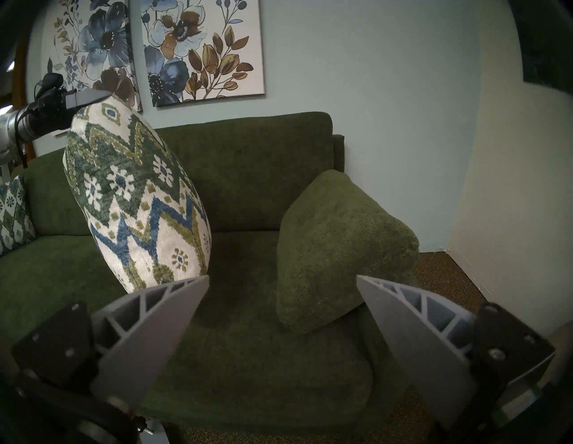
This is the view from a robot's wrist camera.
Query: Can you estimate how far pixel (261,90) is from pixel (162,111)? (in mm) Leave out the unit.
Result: 565
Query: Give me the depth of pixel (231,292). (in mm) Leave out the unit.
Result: 551
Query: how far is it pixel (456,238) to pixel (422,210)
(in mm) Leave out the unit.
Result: 338
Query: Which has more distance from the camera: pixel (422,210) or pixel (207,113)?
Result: pixel (422,210)
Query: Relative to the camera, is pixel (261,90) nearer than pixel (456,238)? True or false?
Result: True
